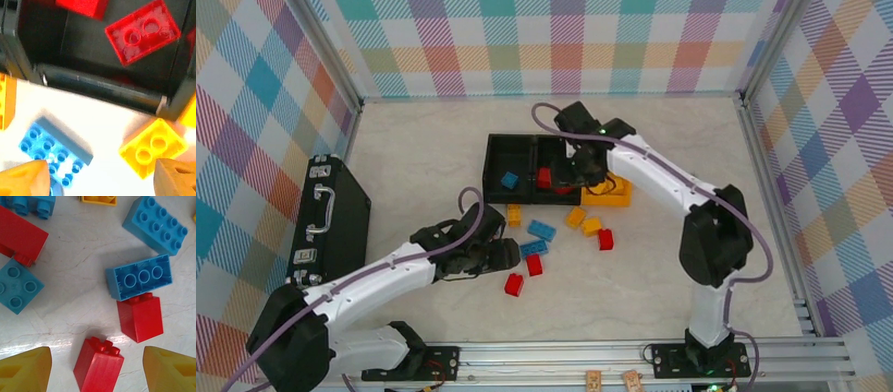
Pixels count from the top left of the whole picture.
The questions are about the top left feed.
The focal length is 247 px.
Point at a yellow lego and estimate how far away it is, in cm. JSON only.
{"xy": [153, 147], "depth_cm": 19.7}
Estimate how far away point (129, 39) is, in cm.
19.0
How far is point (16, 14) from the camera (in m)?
0.147
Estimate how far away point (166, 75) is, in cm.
20.5
